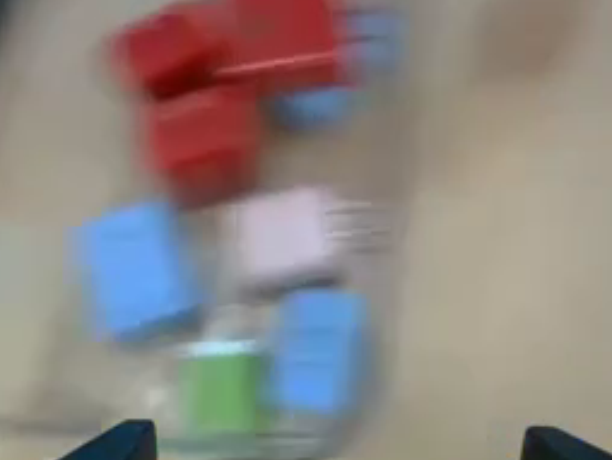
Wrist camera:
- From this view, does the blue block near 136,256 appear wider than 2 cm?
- yep
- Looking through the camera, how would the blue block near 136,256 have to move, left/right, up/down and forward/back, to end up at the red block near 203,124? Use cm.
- right: 3.2 cm / up: 5.4 cm / back: 2.2 cm
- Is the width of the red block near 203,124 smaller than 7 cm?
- yep
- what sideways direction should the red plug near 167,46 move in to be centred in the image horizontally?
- right
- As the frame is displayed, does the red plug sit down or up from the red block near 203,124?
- up
